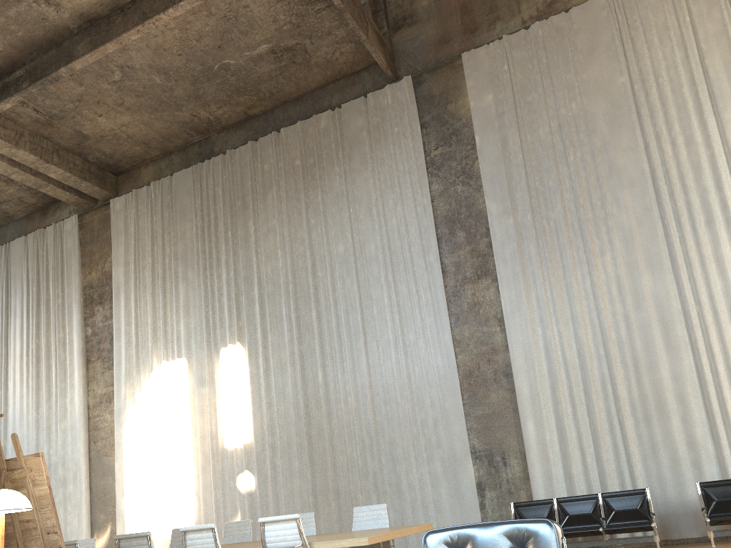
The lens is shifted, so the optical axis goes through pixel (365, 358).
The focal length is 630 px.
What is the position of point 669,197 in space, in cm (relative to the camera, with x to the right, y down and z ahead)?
(456, -242, 939)

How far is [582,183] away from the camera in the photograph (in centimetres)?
996

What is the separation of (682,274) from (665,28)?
3.98 m

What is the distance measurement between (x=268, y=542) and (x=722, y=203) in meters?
7.93

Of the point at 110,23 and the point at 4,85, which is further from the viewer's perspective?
the point at 4,85

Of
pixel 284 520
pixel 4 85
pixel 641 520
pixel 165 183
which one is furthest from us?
pixel 165 183

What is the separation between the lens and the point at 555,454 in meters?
9.51

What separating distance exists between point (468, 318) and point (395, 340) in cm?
132

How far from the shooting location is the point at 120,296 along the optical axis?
14.1 metres

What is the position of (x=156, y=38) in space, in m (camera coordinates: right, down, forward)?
(-3.66, -5.61, 10.99)

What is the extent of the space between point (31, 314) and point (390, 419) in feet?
32.8

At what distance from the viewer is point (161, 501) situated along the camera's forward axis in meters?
12.7

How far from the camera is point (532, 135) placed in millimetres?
10445

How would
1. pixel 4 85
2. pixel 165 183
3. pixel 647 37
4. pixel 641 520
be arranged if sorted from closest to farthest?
pixel 641 520 → pixel 647 37 → pixel 4 85 → pixel 165 183

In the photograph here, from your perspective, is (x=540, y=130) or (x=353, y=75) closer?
(x=540, y=130)

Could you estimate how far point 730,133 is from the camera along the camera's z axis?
910 centimetres

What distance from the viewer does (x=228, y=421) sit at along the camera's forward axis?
12.3m

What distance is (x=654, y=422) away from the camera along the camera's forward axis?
8.96m

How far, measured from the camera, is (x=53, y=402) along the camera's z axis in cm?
1453

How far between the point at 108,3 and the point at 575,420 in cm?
993

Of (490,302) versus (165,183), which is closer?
(490,302)

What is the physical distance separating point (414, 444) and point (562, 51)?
22.9 ft

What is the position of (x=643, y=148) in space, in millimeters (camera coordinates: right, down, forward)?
(4273, -3240, 9640)
